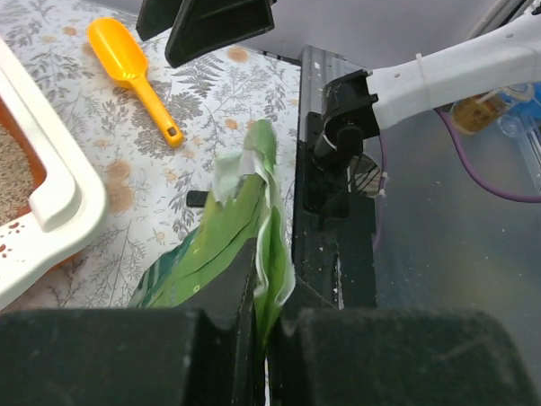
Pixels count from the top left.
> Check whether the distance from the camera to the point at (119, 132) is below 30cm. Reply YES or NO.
NO
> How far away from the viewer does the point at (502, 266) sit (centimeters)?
57.1cm
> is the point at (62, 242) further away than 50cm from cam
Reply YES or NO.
NO
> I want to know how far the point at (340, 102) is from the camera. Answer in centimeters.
45.0cm
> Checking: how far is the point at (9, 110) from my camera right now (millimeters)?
288mm
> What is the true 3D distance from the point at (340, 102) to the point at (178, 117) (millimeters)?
244mm
